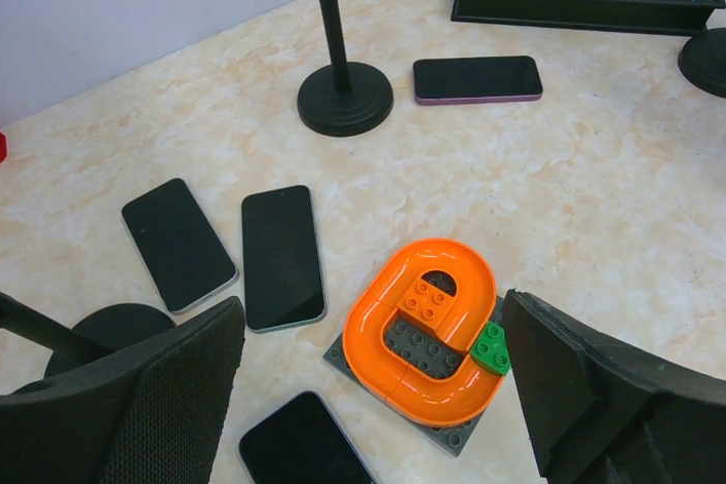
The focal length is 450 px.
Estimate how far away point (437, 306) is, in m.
0.352
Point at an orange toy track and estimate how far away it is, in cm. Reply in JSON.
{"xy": [440, 403], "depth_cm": 32.1}
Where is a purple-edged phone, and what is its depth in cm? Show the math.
Position in the image: (494, 79)
Opposite edges: (415, 82), (539, 78)
Span in pixels = sqrt((539 - 415)**2 + (82 - 78)**2) = 124 px
Physical span ~ 14.5 cm
Depth = focal length * physical span / span in pixels = 450 * 14.5 / 124 = 52.6 cm
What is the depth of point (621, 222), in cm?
41.7
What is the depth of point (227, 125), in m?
0.518
